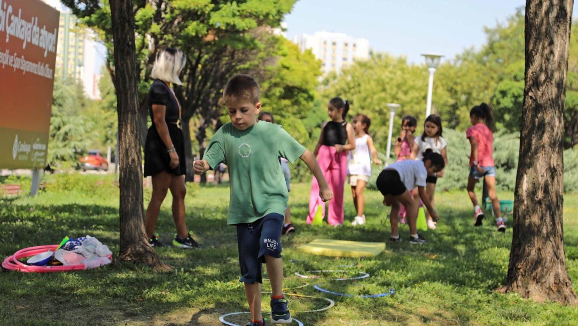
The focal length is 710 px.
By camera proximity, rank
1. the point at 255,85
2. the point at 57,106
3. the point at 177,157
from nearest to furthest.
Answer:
the point at 255,85 → the point at 177,157 → the point at 57,106

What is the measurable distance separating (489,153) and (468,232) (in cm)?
139

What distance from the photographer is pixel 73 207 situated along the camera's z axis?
11563 mm

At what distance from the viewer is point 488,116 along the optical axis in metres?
11.7

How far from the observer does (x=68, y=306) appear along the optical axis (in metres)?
5.07

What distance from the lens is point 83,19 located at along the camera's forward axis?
25.1 meters

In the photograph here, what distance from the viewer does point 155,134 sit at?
25.5ft

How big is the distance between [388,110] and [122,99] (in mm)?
54414

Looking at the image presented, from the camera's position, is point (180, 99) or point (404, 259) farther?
point (180, 99)

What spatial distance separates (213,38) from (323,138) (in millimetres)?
18066

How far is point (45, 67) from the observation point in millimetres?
13245

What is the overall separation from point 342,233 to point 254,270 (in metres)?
6.01

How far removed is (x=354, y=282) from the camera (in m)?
6.72

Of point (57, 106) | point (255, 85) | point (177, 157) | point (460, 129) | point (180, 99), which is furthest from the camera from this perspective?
point (460, 129)

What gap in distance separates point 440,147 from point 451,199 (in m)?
8.65

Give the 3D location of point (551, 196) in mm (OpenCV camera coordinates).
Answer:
(2295, 290, 6233)

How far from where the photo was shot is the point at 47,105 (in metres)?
13.6

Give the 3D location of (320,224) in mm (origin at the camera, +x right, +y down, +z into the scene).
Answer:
(506, 997, 11454)

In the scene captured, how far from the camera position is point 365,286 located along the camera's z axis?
643cm

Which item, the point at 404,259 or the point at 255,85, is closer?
the point at 255,85

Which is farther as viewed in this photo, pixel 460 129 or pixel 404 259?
pixel 460 129

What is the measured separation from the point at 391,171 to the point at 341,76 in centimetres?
5630

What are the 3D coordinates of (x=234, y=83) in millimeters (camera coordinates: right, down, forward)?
(-354, -510, 4548)
